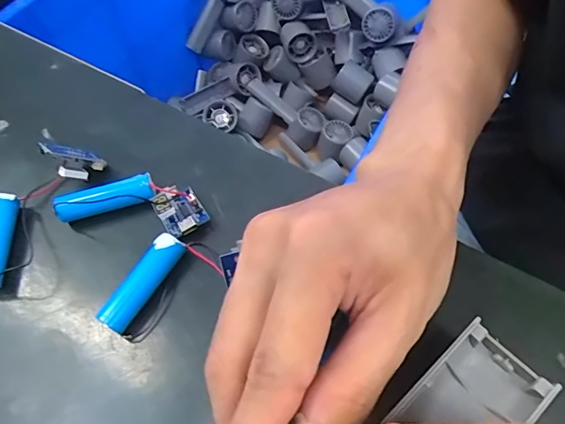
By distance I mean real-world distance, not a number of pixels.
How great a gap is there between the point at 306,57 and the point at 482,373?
0.69 m

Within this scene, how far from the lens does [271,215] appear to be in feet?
0.51

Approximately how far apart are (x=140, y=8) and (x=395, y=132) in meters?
0.60

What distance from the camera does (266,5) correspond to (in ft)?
2.62

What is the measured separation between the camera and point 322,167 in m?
0.72

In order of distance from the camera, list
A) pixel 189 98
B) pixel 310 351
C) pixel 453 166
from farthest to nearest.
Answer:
1. pixel 189 98
2. pixel 453 166
3. pixel 310 351

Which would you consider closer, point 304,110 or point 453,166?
point 453,166

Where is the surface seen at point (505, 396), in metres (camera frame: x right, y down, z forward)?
(0.081, 0.067, 0.159)

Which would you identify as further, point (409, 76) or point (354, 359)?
point (409, 76)

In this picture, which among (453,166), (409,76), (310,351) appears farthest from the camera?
(409,76)

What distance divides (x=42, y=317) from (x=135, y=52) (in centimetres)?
61.8

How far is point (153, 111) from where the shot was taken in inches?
10.96

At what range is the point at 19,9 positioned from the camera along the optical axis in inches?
20.55

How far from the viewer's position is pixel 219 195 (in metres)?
0.24

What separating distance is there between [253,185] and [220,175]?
20 millimetres

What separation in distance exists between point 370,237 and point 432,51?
18.5cm

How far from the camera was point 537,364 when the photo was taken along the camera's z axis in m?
0.19

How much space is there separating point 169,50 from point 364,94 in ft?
1.15

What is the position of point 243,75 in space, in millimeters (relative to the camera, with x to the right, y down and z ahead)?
(-70, -242, 780)

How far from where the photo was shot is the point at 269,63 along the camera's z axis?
0.80m

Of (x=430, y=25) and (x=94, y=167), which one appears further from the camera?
(x=430, y=25)

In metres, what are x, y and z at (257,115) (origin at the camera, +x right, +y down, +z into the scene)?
(-0.044, -0.169, 0.768)

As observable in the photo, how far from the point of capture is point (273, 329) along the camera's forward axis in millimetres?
132
